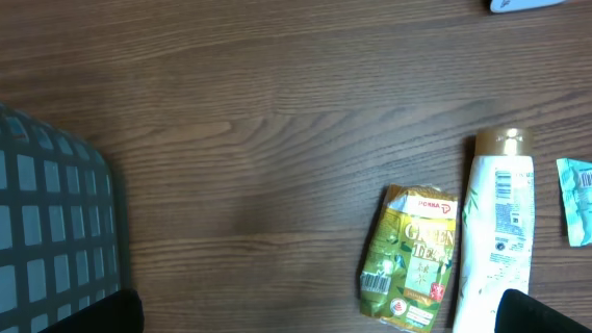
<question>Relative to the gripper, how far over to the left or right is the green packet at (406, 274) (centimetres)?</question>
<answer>9 right</answer>
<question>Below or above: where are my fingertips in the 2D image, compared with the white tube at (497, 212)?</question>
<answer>below</answer>
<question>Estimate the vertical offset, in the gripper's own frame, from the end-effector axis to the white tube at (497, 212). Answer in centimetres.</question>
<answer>8 down</answer>
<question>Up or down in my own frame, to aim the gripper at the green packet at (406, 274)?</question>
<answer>down</answer>
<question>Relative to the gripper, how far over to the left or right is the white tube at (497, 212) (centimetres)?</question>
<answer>17 right</answer>
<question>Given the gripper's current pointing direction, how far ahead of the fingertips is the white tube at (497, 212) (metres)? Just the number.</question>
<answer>0.19</answer>
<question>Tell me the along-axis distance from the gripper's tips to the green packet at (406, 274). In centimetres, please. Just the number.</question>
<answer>17</answer>
